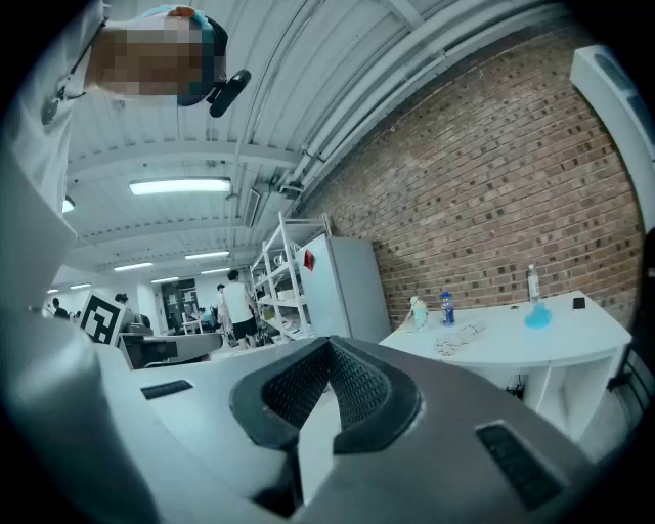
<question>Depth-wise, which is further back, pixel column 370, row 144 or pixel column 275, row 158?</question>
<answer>It's pixel column 275, row 158.</answer>
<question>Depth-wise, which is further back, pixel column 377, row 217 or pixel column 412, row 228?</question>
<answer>It's pixel column 377, row 217.</answer>
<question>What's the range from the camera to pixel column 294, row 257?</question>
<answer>Its depth is about 1.69 m.</answer>
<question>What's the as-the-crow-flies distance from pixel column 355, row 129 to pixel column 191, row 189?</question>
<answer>It comes to 1.93 m.</answer>
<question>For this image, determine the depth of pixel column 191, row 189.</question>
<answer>I'd estimate 1.37 m.</answer>
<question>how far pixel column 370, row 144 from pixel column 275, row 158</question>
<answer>Looks like 1.14 m.</answer>
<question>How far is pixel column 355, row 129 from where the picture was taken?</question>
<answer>It's about 1.23 m away.</answer>
